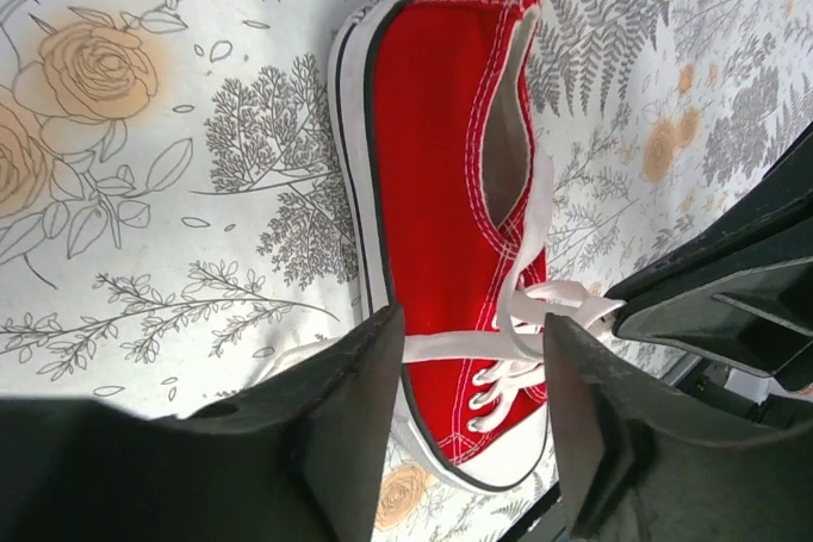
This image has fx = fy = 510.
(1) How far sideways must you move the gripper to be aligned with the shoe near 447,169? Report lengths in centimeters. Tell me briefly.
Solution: 1 centimetre to the left.
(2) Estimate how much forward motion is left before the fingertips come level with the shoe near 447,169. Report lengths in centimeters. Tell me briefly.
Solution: About 5 centimetres along the axis.
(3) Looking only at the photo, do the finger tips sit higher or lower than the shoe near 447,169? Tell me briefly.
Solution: The finger tips are lower in the photo.
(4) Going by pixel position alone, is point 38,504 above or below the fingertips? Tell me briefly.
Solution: Point 38,504 appears below the fingertips in the frame.
